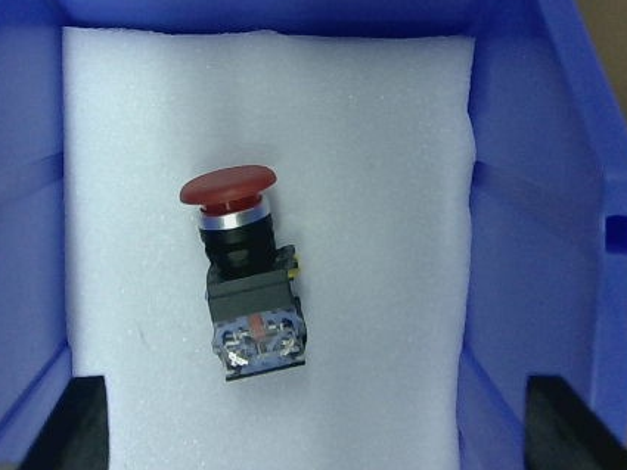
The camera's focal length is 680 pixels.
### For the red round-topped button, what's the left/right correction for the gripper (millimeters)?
30 mm left.

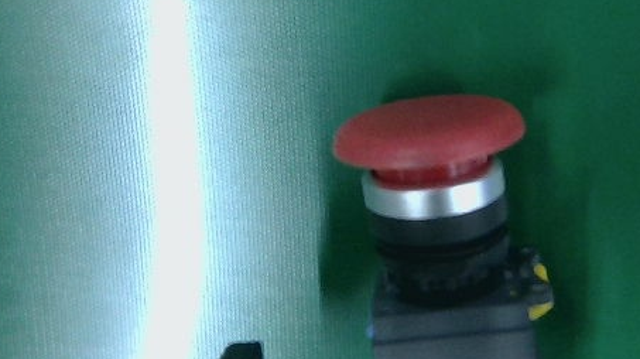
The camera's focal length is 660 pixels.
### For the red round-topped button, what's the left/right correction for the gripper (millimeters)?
8 mm left.

